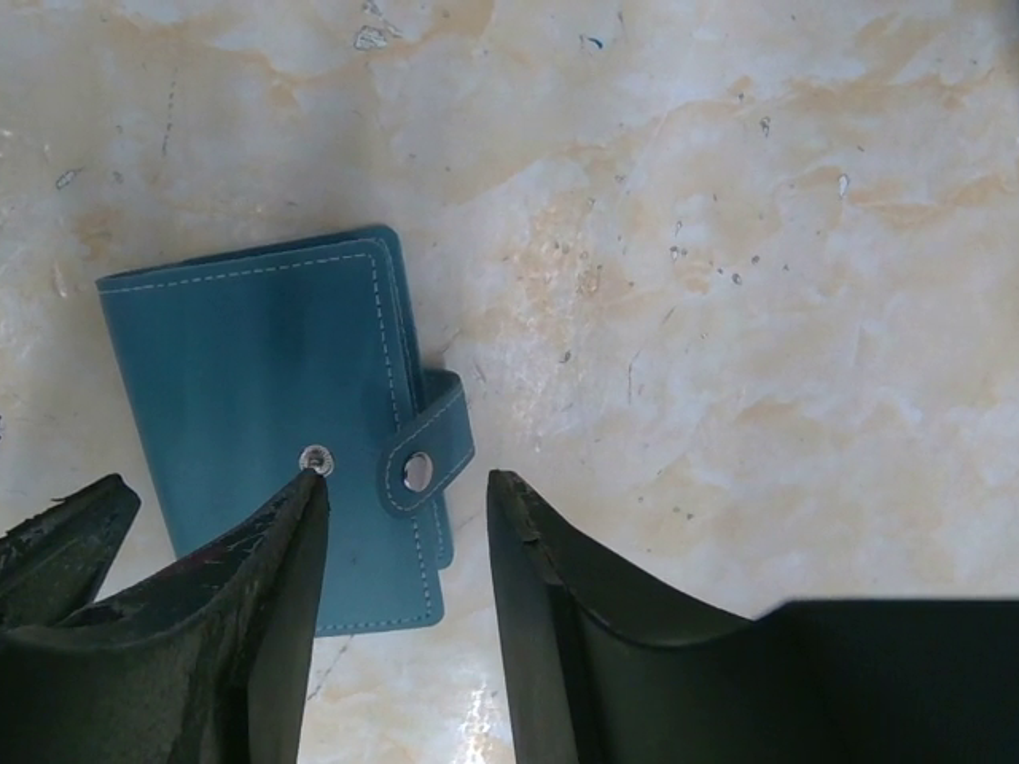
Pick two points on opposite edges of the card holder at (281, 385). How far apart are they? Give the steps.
Real size: about 8.5 cm
Edge pixels: (153, 479), (465, 401)
Size in the image = sqrt((465 - 153)^2 + (479 - 401)^2) = 322 px
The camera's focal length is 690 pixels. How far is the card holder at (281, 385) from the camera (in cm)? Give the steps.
Distance = focal length * real size / size in the image = 690 * 8.5 / 322 = 18.2 cm
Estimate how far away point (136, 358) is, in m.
0.171
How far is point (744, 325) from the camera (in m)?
0.204
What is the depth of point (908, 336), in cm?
21.1
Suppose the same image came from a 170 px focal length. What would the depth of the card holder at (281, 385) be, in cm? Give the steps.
Distance = focal length * real size / size in the image = 170 * 8.5 / 322 = 4.5 cm
